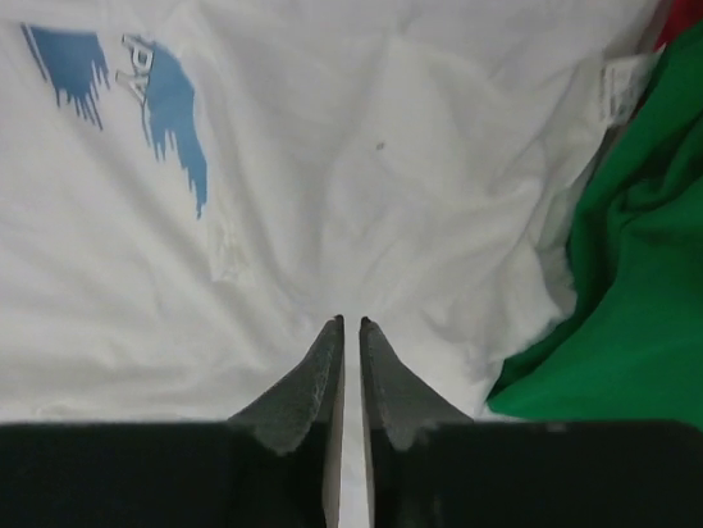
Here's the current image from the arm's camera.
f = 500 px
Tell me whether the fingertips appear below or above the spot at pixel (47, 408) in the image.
Above
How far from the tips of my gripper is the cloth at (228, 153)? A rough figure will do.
About 10 centimeters
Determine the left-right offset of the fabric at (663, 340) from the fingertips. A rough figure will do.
Right: 11 centimeters
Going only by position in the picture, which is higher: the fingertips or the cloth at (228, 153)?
The cloth at (228, 153)
